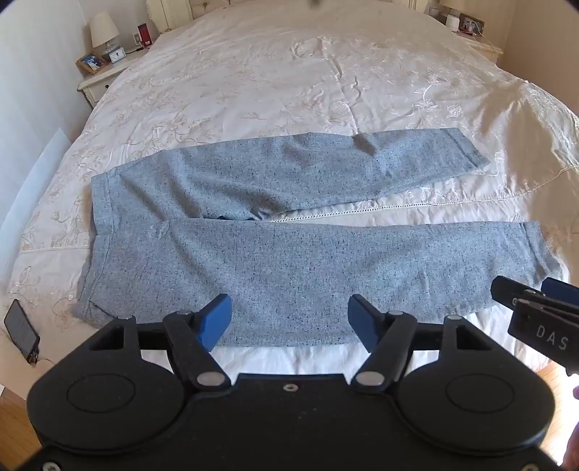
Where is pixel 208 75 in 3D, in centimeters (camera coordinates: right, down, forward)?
(-27.7, -52.7, 74.0)

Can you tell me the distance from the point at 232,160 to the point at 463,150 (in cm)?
50.5

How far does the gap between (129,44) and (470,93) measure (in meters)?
2.06

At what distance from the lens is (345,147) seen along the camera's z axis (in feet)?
1.68

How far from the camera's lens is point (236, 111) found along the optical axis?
0.59 meters

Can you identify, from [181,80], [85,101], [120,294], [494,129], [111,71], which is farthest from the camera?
[85,101]

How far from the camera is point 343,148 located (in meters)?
0.51

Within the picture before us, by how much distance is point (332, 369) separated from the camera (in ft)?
1.01

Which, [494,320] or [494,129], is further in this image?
[494,129]

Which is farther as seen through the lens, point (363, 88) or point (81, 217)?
point (363, 88)

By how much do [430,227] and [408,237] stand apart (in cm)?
5.1

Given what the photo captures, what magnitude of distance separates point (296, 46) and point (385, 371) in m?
1.09

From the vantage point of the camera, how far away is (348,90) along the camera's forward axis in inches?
24.67

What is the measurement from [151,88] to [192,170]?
1.850 feet

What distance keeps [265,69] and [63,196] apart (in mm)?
692

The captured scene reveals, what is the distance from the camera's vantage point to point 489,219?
41.1cm

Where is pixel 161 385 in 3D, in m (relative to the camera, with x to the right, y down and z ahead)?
(-0.032, 0.037, 0.053)

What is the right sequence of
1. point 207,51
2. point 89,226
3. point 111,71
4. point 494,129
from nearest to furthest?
1. point 89,226
2. point 494,129
3. point 207,51
4. point 111,71

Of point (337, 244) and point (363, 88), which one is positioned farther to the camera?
point (363, 88)

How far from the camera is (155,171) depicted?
478 mm

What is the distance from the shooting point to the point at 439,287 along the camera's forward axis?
0.35m

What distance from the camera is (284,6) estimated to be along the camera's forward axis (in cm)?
107.3

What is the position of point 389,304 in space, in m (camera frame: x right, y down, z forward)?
(0.133, 0.093, 0.347)
